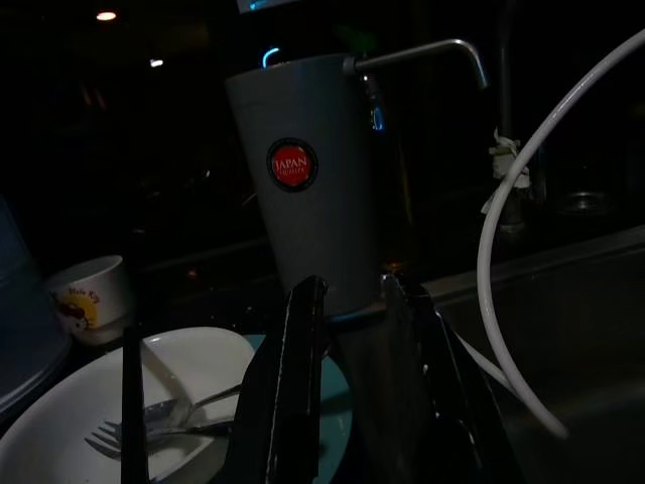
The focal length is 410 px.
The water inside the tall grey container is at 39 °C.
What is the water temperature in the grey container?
The water in the grey container is at 39 °C.
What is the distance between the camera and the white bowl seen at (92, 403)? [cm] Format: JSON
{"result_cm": 29.8}
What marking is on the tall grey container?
A round red and black sticker reading "JAPAN"
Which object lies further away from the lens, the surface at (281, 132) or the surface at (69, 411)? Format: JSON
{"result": "surface at (281, 132)"}
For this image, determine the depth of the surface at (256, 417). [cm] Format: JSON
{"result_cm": 6.7}
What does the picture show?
A dark kitchen sink area with a tall grey container, a white hose, a cup, and dishes with cutlery, seen past a gripper's dark fingers.
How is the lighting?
The scene is very dark, with only dim light on the objects.
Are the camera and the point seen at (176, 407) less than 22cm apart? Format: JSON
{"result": false}
